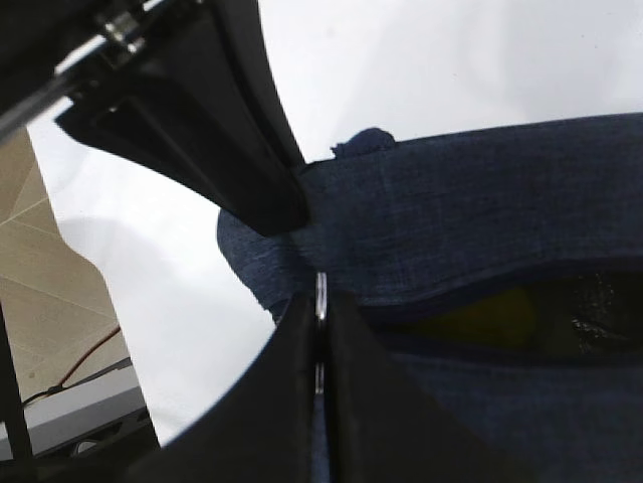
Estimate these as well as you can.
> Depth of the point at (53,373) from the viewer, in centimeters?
The depth is 137 cm.
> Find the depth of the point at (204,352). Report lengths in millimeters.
It's about 383 mm away.
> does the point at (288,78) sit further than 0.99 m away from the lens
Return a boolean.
false
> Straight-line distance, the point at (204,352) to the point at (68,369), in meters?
Around 1.17 m, point to point.
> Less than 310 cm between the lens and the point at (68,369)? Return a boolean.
true
